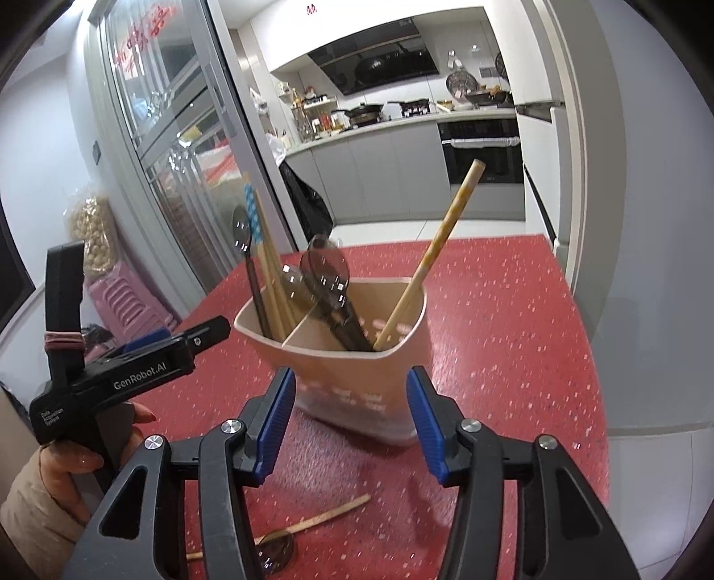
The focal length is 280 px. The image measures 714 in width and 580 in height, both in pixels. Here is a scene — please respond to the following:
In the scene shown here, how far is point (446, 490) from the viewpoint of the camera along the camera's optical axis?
17.3 cm

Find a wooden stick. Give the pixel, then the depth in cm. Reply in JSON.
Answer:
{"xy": [321, 520], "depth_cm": 17.8}

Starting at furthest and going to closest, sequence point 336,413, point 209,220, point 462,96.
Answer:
point 462,96
point 209,220
point 336,413

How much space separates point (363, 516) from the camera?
6.88 inches

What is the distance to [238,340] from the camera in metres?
0.427

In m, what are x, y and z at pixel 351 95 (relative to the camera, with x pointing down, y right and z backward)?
(-1.843, 0.018, -1.910)

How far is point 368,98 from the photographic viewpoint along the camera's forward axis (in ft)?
6.170

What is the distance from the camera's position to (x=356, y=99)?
75.73 inches

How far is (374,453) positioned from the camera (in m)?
0.221

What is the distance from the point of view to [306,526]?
0.174 metres

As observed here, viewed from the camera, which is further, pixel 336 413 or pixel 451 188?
pixel 451 188

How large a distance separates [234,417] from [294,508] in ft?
0.483

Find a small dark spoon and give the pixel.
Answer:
[277,547]

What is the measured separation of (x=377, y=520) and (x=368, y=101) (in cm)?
259.3

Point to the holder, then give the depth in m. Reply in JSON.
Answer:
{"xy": [353, 379], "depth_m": 0.168}

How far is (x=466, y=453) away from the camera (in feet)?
0.223

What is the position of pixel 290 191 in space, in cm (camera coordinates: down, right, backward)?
(-40.8, -21.4, -91.9)

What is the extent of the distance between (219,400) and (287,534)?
8.34 inches

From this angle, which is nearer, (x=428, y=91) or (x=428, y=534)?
(x=428, y=534)

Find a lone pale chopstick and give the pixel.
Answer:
(442,237)

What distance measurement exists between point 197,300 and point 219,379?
0.961 metres
